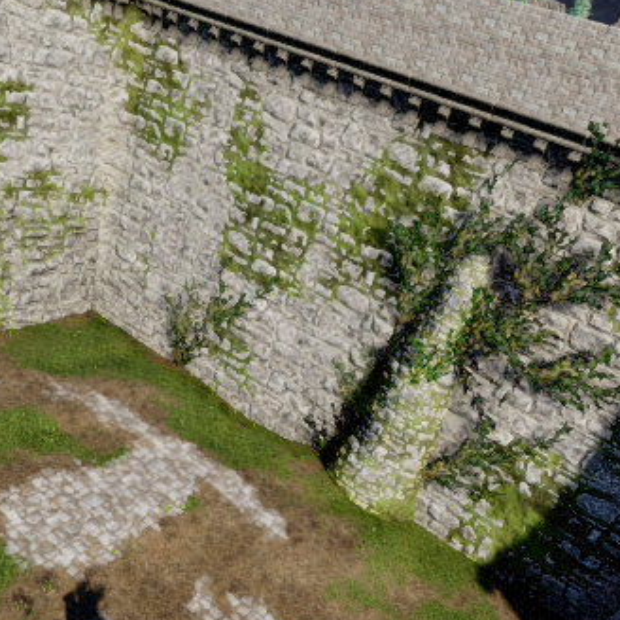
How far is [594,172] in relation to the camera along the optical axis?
17.0 m

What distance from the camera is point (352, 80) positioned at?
20.2 meters

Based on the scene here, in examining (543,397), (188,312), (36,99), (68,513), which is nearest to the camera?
(68,513)

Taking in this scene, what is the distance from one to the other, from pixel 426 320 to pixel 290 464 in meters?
7.11

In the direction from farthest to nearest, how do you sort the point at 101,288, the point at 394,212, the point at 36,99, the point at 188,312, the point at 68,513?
the point at 101,288, the point at 188,312, the point at 36,99, the point at 394,212, the point at 68,513

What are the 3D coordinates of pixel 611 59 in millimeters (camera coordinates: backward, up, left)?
(-16314, 6369, -7730)

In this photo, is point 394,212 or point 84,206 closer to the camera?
point 394,212

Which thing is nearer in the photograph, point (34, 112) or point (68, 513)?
point (68, 513)

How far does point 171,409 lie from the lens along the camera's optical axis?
2224 cm

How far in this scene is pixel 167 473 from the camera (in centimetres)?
1918

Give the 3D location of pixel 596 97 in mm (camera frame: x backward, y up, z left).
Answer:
(-16597, 5521, -7508)

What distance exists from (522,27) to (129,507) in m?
17.4

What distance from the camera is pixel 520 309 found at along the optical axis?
60.1 ft

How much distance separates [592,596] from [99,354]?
1960cm

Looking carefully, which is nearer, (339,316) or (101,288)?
(339,316)

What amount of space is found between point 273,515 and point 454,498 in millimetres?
6429

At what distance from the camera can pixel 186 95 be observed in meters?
23.4

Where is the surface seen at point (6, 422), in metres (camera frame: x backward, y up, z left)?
(-18.51, -3.57, 9.54)

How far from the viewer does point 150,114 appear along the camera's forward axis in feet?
79.9

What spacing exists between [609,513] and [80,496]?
15928 millimetres

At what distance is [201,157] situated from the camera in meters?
23.5

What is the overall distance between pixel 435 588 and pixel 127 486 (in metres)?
10.5

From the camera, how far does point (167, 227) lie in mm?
24872
